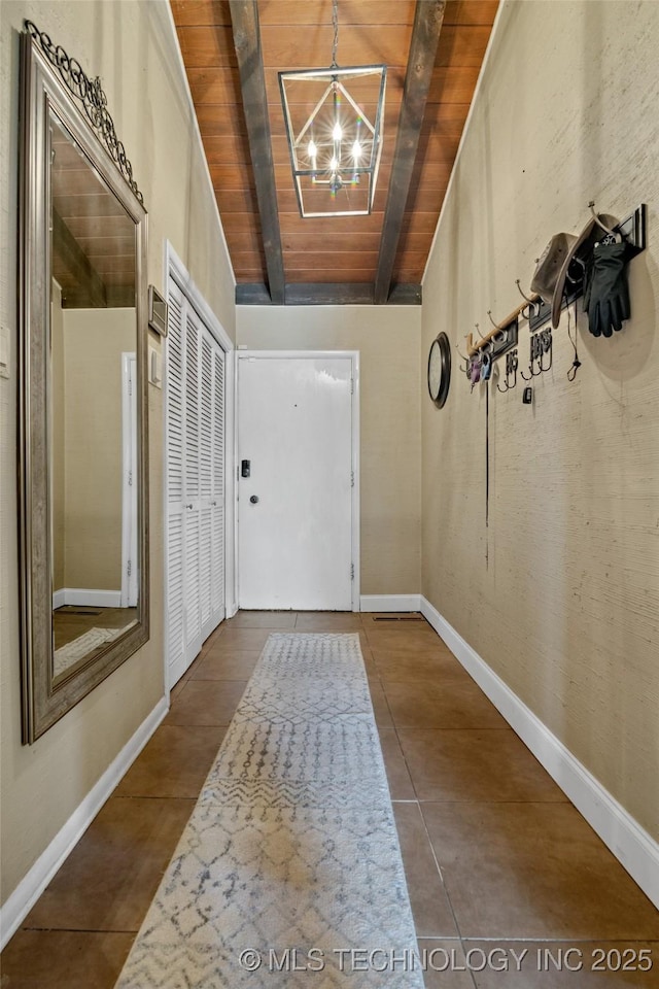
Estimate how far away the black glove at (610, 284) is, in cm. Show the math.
Edges: (607, 243), (607, 337)
True size ≈ 24.8 cm
Apparent size = 337 − 243 = 94 px
Focal length ≈ 470 px
Distance from the camera = focal length × true size ÷ apparent size = 470 × 24.8 ÷ 94 = 124.0 cm
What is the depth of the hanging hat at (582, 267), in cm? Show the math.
Edges: (619, 221), (551, 324)
True size ≈ 35.4 cm
Apparent size = √((619 − 551)² + (324 − 221)²) = 123 px
Distance from the camera = focal length × true size ÷ apparent size = 470 × 35.4 ÷ 123 = 135.3 cm
